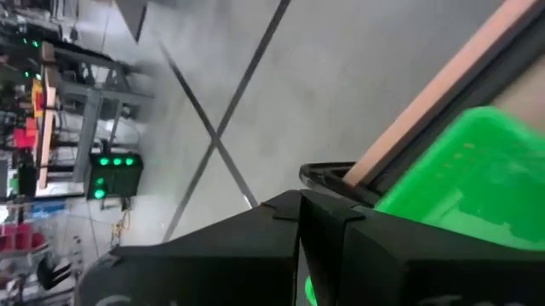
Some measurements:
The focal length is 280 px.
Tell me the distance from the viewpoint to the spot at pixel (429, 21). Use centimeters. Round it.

82 cm

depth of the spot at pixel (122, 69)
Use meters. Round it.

2.86 m

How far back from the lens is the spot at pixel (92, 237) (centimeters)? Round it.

355 cm

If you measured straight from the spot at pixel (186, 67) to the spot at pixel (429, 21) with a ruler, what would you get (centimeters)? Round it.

162 cm

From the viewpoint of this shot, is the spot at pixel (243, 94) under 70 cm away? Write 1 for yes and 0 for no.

0

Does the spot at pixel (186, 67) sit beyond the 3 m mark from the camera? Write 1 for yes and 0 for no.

0

